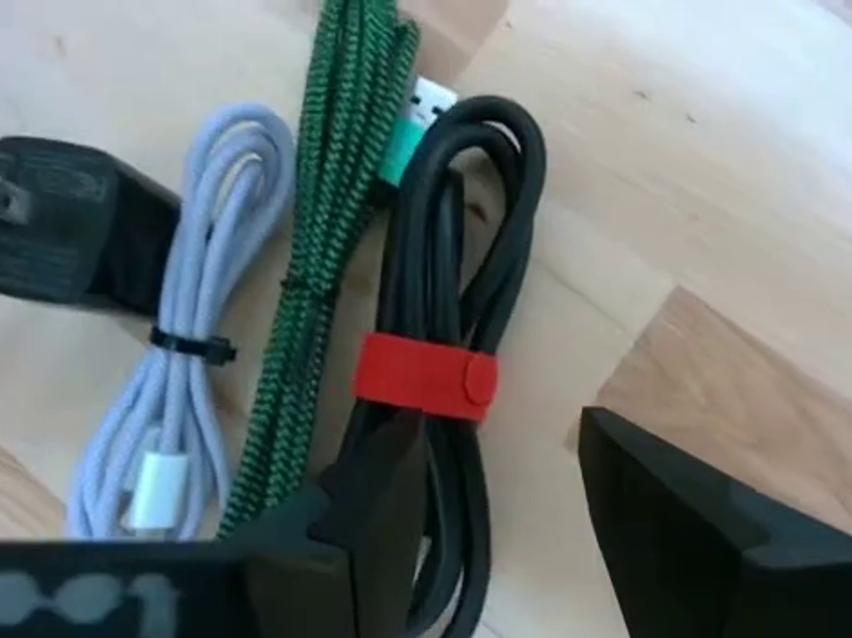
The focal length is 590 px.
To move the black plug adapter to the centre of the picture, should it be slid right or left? right
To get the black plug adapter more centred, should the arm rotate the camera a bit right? no
